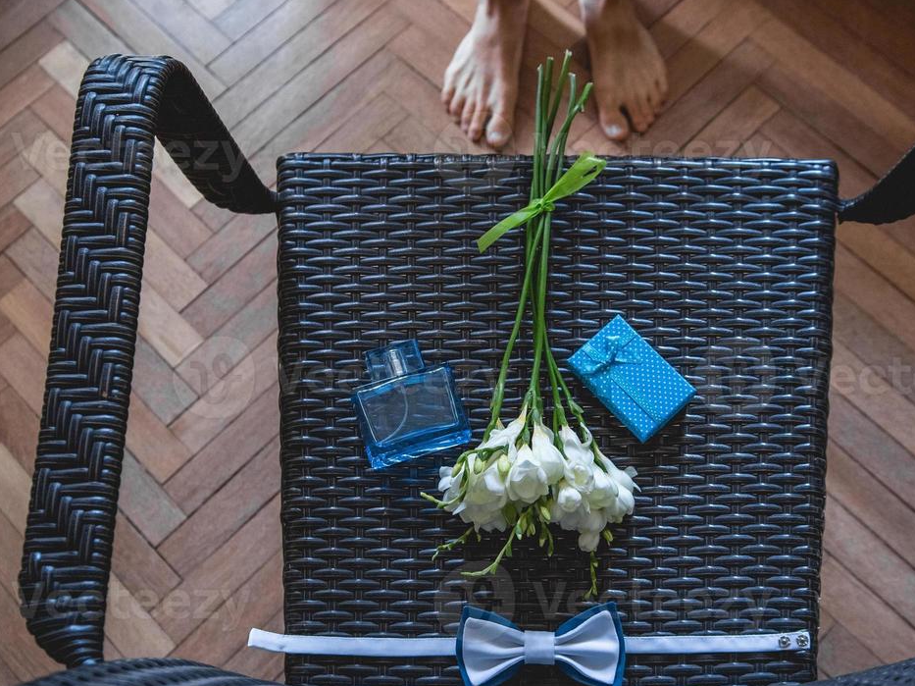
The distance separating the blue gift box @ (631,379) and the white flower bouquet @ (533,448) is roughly 11.4 cm.
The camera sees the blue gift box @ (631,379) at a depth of 78.3 cm.
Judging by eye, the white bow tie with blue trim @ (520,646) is 74.4 cm from the camera.
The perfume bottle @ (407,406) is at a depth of 77.7 cm.
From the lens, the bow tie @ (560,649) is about 74.2 cm away.
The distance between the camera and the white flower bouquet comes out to 71.3 cm.
